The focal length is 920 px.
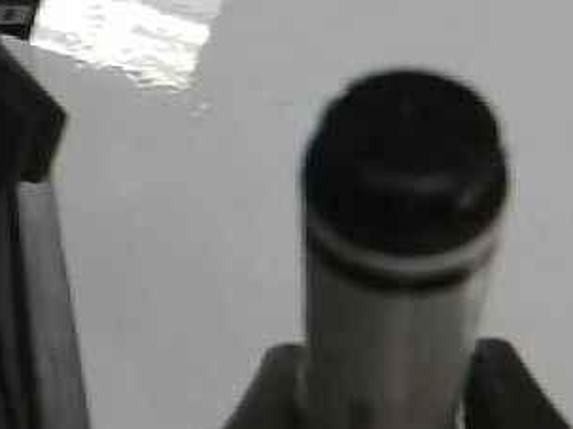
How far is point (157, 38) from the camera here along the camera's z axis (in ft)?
1.798

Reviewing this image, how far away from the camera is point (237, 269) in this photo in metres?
0.408

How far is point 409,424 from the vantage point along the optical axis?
3.46 inches

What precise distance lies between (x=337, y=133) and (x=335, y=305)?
1.6 cm

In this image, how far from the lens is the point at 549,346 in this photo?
0.333m

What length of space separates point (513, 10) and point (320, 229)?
40.8cm

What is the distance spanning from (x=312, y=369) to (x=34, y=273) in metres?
0.370

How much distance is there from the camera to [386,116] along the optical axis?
0.075 metres

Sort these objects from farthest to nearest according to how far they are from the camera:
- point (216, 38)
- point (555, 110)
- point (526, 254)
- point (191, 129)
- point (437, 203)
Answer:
1. point (216, 38)
2. point (191, 129)
3. point (555, 110)
4. point (526, 254)
5. point (437, 203)

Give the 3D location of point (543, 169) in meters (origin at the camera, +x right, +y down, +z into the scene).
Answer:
(0.109, -0.019, 0.385)

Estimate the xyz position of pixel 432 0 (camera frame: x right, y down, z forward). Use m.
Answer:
(0.077, -0.114, 0.484)

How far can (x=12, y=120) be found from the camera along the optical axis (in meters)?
0.231

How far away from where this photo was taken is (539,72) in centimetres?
42.2

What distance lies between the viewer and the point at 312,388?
91mm

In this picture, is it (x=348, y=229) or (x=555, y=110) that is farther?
(x=555, y=110)

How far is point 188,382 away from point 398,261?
313 millimetres

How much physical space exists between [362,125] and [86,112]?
0.463 m

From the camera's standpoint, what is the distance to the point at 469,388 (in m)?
0.097

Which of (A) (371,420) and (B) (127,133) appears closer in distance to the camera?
(A) (371,420)

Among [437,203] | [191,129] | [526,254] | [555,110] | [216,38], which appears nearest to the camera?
[437,203]

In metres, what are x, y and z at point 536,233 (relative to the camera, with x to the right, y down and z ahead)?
(0.101, 0.008, 0.367)

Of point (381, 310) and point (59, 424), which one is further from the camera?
point (59, 424)
